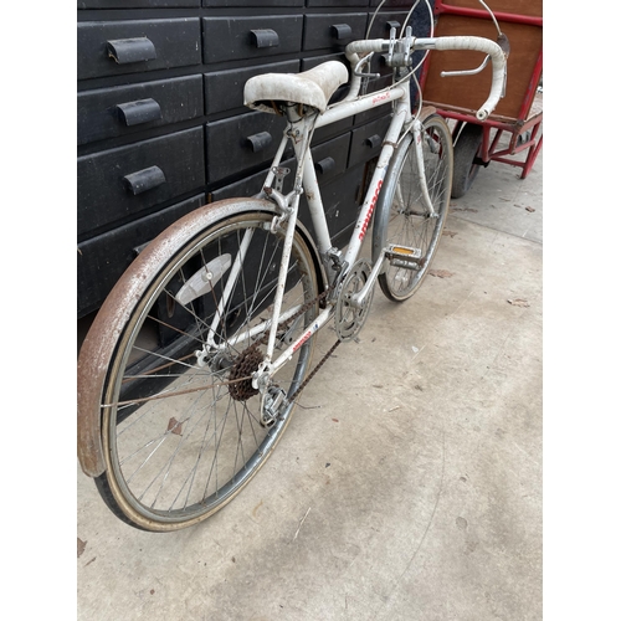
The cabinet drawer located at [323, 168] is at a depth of 5.4 feet.
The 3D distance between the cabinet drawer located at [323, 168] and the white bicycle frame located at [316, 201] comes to 1.3 feet.
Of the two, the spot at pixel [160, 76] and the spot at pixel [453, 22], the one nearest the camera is the spot at pixel [160, 76].
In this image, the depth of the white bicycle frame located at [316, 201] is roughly 4.1 feet.
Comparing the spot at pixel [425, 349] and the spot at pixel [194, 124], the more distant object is the spot at pixel [425, 349].
